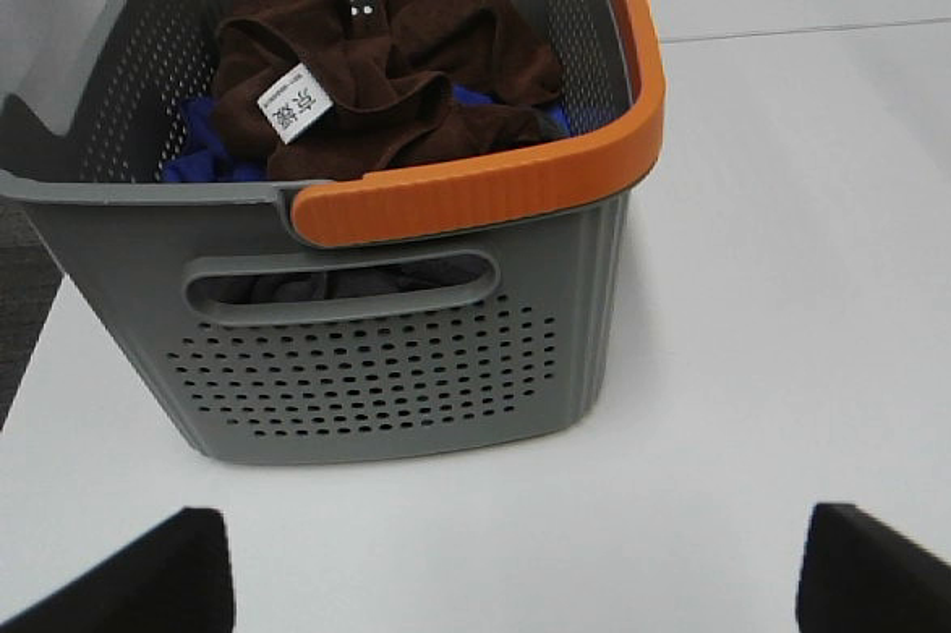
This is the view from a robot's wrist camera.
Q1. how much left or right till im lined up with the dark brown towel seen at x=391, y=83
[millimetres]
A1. 62 to the left

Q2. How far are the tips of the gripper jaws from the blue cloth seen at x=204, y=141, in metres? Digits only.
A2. 0.436

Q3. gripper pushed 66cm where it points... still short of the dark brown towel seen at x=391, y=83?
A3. no

